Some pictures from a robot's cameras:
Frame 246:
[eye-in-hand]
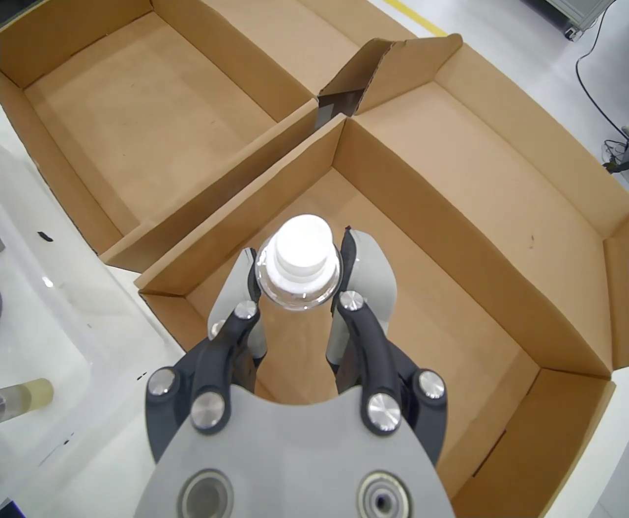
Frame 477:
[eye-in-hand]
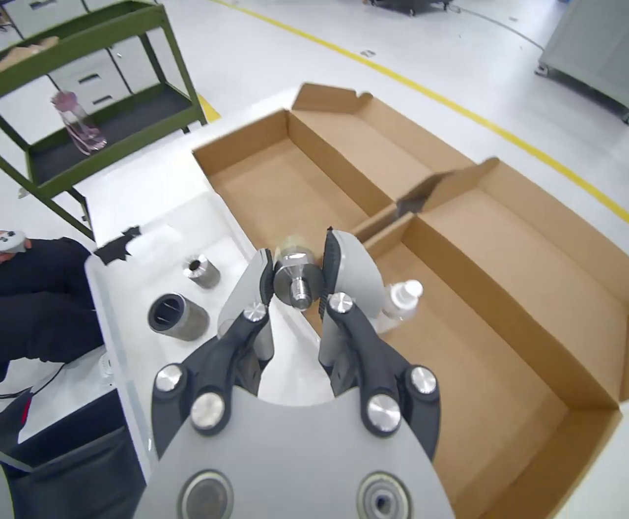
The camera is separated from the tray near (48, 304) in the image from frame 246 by 21 cm.
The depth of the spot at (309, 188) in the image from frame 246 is 25 cm.
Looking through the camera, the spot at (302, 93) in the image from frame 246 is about 21 cm away.
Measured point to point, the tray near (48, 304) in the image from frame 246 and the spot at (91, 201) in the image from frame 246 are 11 cm apart.
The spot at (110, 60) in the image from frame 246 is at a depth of 28 cm.
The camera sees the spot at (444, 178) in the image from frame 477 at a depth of 31 cm.
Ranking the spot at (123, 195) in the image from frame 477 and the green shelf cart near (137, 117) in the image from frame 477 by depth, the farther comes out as the green shelf cart near (137, 117) in the image from frame 477.
